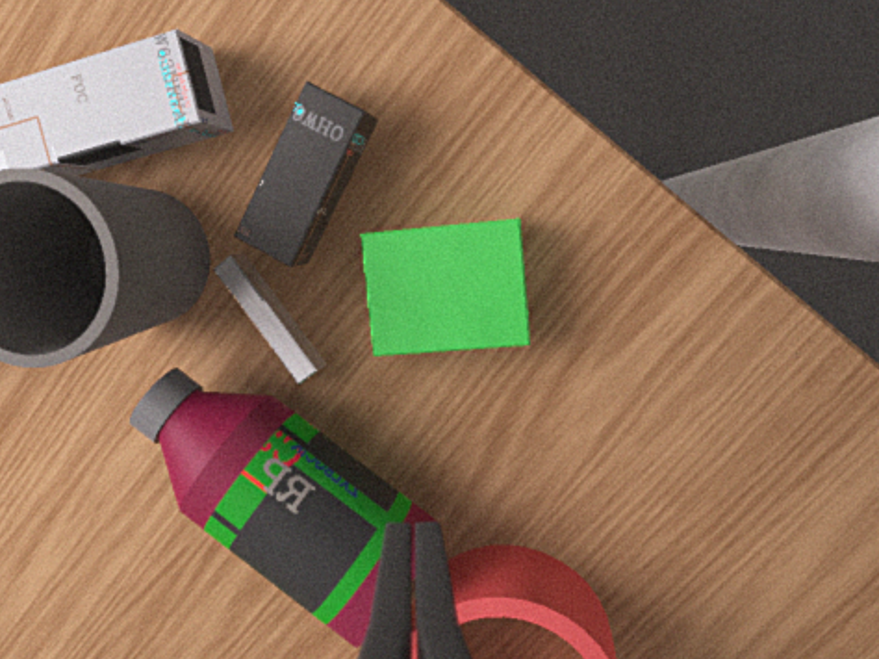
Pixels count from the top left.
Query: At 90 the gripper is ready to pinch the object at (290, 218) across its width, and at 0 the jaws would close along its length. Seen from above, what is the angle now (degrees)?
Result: 62
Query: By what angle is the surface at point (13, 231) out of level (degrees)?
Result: 87
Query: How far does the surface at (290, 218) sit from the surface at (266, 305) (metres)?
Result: 0.041
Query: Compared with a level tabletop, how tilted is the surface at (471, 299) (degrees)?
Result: 0
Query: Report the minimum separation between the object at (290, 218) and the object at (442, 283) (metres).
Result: 0.019
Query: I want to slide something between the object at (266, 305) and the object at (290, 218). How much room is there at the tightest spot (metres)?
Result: 0.010
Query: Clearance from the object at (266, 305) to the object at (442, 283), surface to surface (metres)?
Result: 0.026
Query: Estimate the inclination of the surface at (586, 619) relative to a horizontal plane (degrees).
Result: 90
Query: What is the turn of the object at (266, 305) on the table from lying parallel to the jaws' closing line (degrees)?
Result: 53
